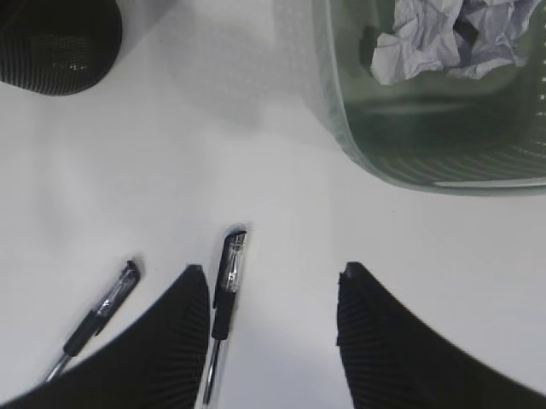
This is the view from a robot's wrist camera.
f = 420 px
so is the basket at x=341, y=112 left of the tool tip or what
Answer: No
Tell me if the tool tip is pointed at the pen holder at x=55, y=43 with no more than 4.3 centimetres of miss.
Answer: No
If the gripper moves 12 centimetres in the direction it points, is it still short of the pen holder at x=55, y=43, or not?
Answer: No
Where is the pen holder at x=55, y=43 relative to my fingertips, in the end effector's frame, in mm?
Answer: 89 millimetres left, 55 millimetres up, 92 millimetres forward
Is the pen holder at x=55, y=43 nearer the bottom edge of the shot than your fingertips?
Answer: No
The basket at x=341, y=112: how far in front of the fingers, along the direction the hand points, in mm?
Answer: 58 millimetres
